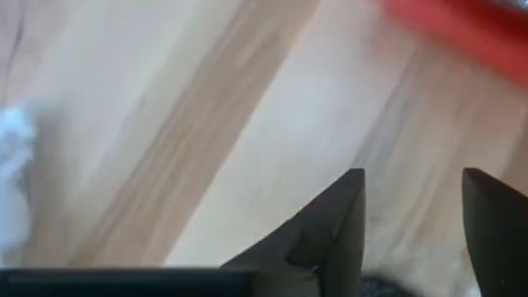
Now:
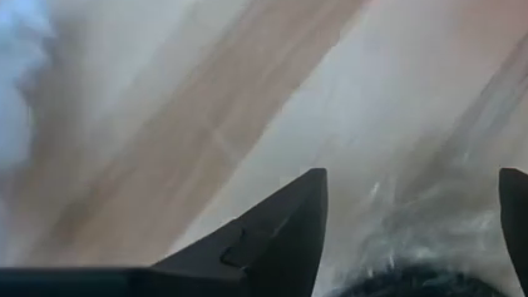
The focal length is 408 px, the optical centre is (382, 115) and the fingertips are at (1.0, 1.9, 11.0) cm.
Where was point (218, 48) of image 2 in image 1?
[165, 127]
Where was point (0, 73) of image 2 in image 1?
out of view
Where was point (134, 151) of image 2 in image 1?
[110, 216]
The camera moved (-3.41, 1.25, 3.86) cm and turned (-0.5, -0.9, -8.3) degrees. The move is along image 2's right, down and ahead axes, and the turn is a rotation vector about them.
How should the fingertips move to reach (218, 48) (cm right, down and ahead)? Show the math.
Match in image 1: (165, 127)
Lens distortion: small
Corrected for the turn = (165, 127) rotated by (0.5, 0.9, 8.3) degrees = (174, 93)
Disparity in y = 93 − 48 = 45 px
Pixels from centre = 93 − 115 = -22 px
Depth = (focal length × move down − pixels from centre × move ahead) ÷ disparity = (408 × 1.25 − (-22) × 3.86) ÷ 45 = (510 − (-84.92)) ÷ 45 = 594.92 ÷ 45 = 13.2 cm
Right of the camera = (x − centre x) × depth ÷ focal length = (218 − 382) × 13.2 ÷ 408 = -5.3 cm
Down from the camera = (y − centre y) × depth ÷ focal length = (48 − 115) × 13.2 ÷ 408 = -2.2 cm
Offset = (right, down, depth) − fingertips = (-5.3, -2.2, 13.2) − (1.0, 1.9, 11.0) = (-6.3, -4.1, 2.2) cm
Would closing now pinch that exact spot? no
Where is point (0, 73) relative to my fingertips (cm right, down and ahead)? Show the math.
Match in image 1: out of view, so can't triangulate
Depth by eye ≈ 12.0 cm
Right of the camera ≈ -11.4 cm
Down from the camera ≈ -1.3 cm
Offset = (right, down, depth) − fingertips = (-11.4, -1.3, 12.0) − (1.0, 1.9, 11.0) = (-12.4, -3.2, 1.0) cm
Would closing now pinch that exact spot? no
